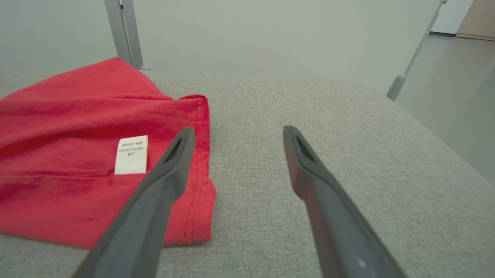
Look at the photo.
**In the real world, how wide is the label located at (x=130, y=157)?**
3 cm

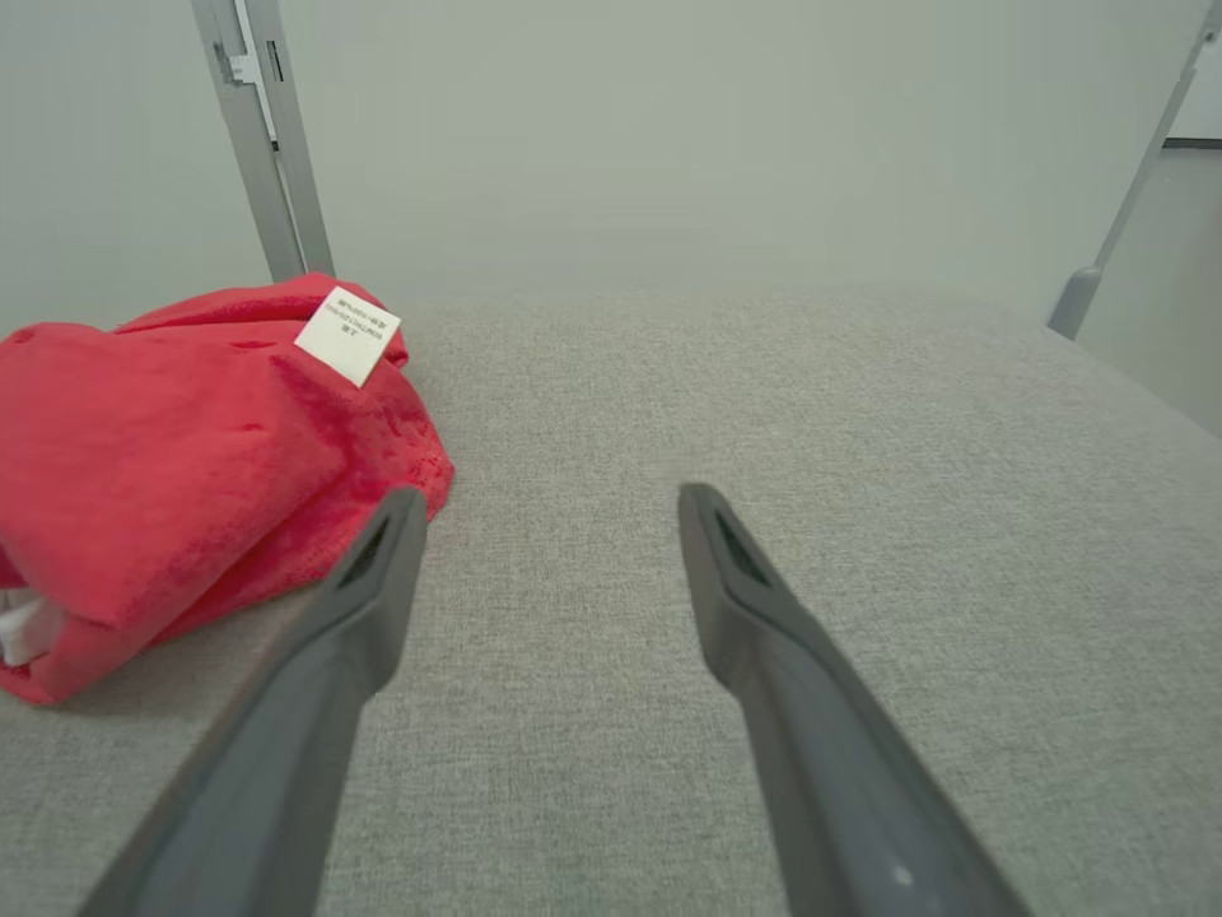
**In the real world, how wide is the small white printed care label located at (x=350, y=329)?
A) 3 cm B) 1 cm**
A

